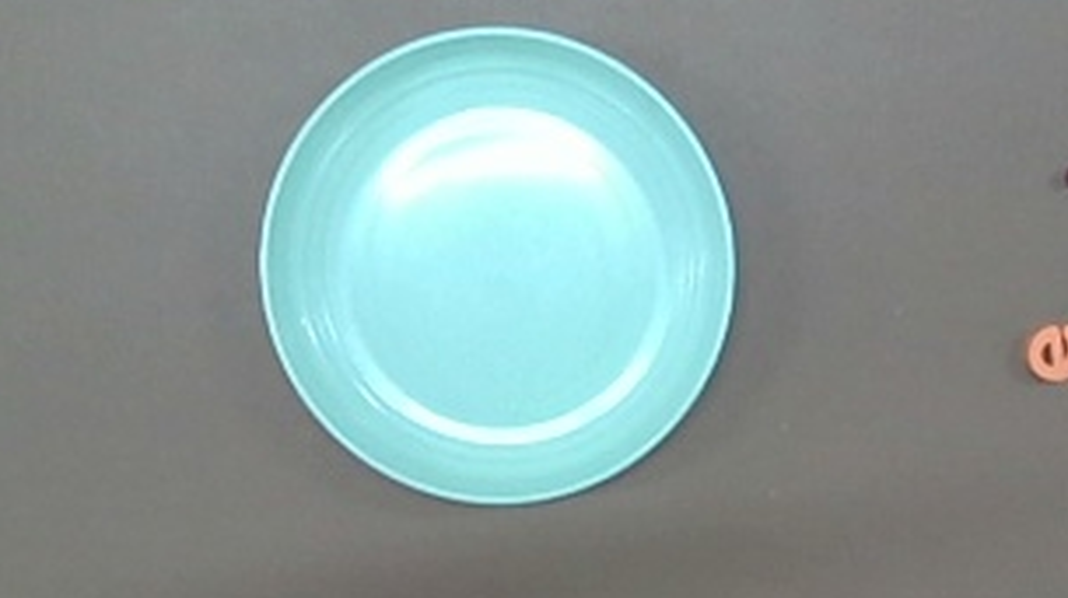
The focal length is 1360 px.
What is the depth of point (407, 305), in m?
0.59
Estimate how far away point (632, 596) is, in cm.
61.9
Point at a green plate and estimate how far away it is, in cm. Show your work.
Position in the image: (502, 260)
Opposite edges: (260, 265), (733, 265)
Span in pixels = 733 - 260 = 473 px
Actual span: about 19.7 cm
Depth = focal length * actual span / span in pixels = 1360 * 19.7 / 473 = 56.6 cm
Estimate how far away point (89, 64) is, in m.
0.57
